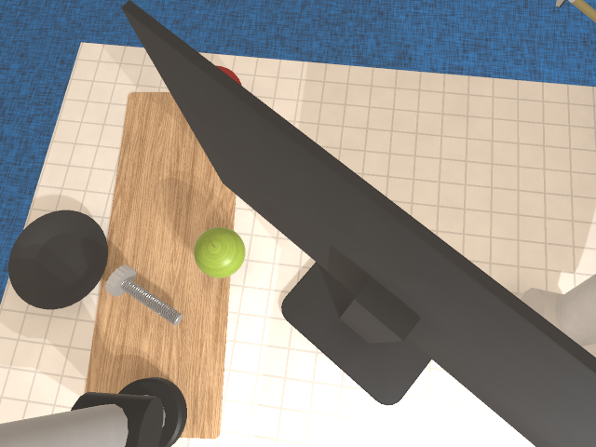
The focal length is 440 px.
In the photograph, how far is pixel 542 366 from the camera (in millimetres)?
262

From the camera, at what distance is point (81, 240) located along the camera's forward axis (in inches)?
27.93

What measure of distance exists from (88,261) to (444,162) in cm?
59.7

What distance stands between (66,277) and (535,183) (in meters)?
0.764

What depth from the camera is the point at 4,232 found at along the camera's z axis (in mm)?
1442

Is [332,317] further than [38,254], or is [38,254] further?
[38,254]

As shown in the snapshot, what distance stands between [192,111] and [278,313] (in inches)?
14.78

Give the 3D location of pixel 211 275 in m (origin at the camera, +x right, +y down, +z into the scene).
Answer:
(-0.126, 0.076, 0.644)

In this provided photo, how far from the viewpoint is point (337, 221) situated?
331 mm

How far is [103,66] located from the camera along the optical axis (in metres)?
0.804

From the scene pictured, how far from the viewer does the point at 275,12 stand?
64.23 inches

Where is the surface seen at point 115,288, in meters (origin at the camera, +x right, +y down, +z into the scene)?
(-0.270, 0.095, 0.647)

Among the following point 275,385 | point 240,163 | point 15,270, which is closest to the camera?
point 240,163

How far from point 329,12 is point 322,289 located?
51.12 inches

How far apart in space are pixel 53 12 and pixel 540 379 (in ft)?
6.510

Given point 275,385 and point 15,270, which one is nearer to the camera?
point 275,385

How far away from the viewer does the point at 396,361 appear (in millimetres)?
635

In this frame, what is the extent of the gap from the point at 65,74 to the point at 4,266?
711 millimetres

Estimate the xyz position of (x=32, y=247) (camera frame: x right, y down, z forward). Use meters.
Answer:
(-0.426, 0.038, 0.704)

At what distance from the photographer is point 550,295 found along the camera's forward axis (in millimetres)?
523

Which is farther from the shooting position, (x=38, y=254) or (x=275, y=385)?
(x=38, y=254)

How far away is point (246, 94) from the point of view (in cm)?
26.8

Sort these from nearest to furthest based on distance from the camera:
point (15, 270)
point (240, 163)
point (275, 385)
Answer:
point (240, 163), point (275, 385), point (15, 270)
